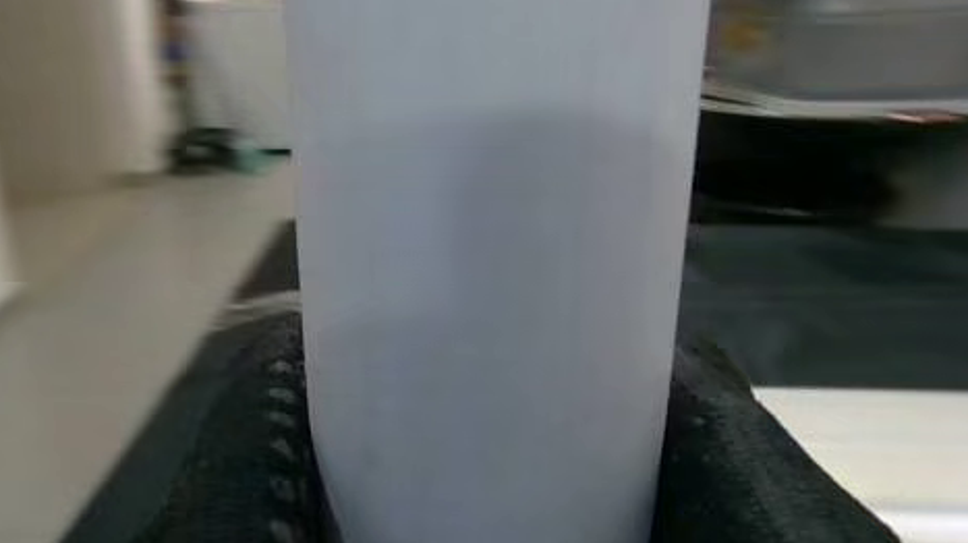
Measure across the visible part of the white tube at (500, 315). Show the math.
Physical size ≈ 2.9 cm
Endpoints: (305, 315), (674, 315)
Size in the image = 674 - 305 = 369 px
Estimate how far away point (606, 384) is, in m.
0.064
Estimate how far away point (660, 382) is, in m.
0.068
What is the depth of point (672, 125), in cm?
6.2
